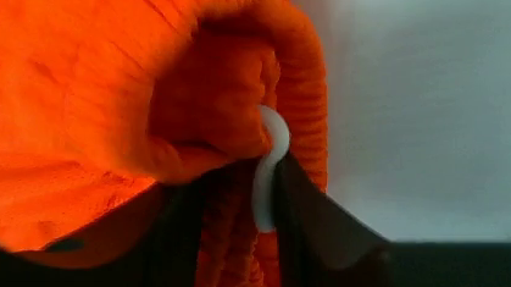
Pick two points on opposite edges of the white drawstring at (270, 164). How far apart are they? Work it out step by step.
True size ≈ 3.4 cm
Opposite edges: (263, 233), (277, 112)
Size in pixels = √((277 - 263)² + (233 - 112)²) = 122 px
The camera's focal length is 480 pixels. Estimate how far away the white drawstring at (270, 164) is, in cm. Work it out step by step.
Distance from the camera = focal length · true size / size in pixels = 480 · 3.4 / 122 = 13.4 cm
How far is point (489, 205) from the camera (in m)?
0.15
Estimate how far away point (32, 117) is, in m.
0.12
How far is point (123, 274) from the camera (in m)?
0.06
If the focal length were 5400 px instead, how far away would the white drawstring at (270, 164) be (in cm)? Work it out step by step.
Distance from the camera = focal length · true size / size in pixels = 5400 · 3.4 / 122 = 150.5 cm
